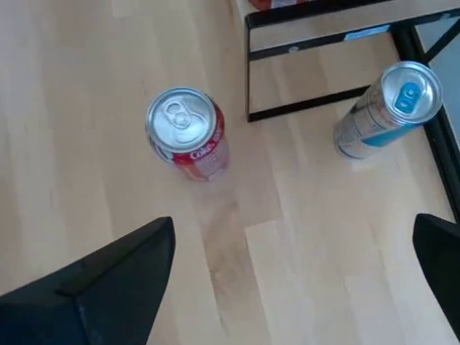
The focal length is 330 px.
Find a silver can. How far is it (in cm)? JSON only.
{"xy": [391, 107], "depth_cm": 25.9}
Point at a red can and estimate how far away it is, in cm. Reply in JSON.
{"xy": [186, 128], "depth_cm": 25.8}
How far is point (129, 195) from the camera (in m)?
0.367
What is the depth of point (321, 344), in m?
0.352
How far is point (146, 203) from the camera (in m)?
0.367
